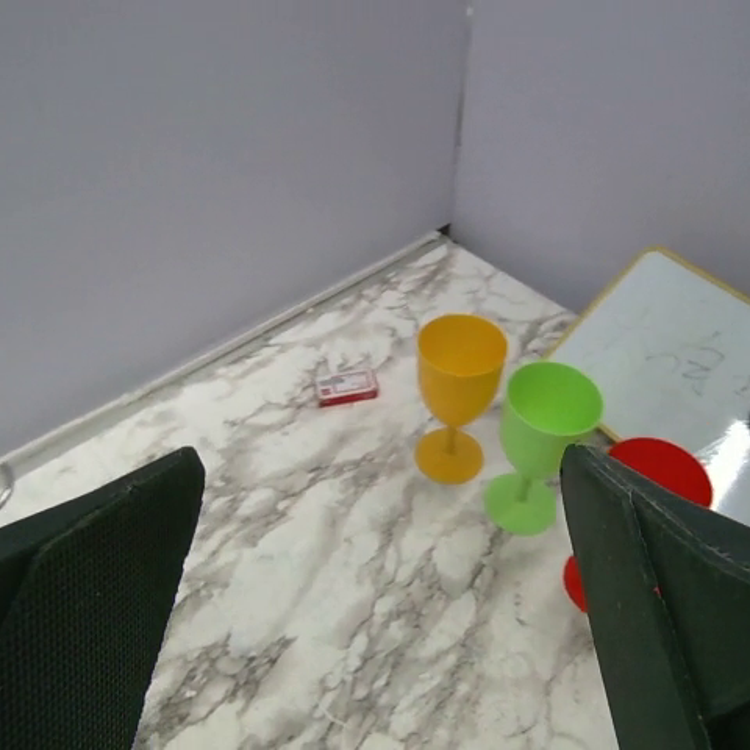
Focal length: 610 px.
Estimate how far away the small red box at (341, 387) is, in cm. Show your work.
Actual size ≈ 6.7 cm
Endpoints: (318, 392), (375, 382)
Size in the image = √((375 − 318)² + (392 − 382)²) = 58 px
Depth = focal length × actual size ÷ size in the image = 610 × 6.7 ÷ 58 = 70.5 cm
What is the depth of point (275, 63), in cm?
62.8
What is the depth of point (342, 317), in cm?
82.1
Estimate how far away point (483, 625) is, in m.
0.542
